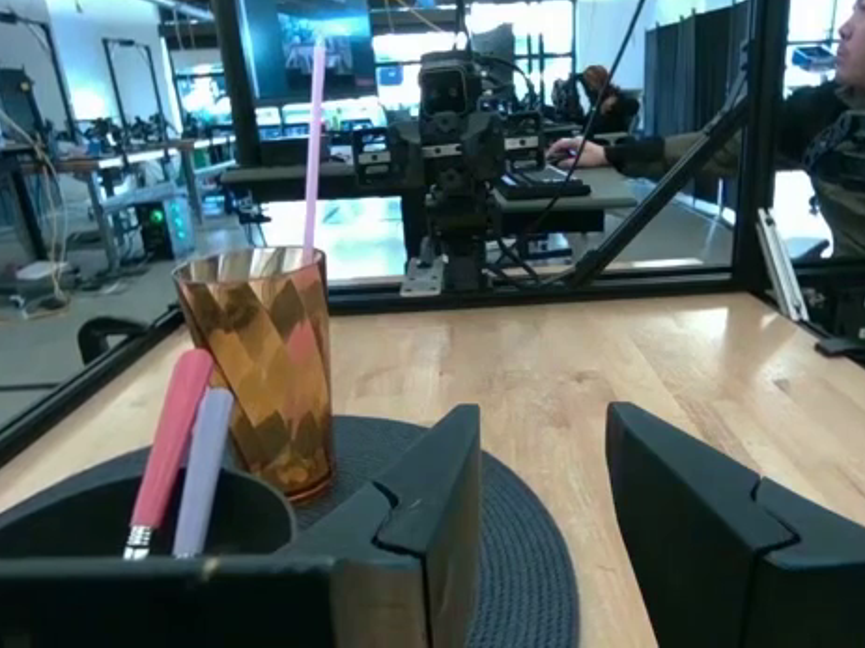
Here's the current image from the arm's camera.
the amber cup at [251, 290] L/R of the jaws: left
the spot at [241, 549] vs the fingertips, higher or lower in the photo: lower
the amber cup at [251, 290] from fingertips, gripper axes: left by 5.6 inches, down by 1.8 inches and forward by 8.9 inches
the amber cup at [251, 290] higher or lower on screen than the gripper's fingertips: higher
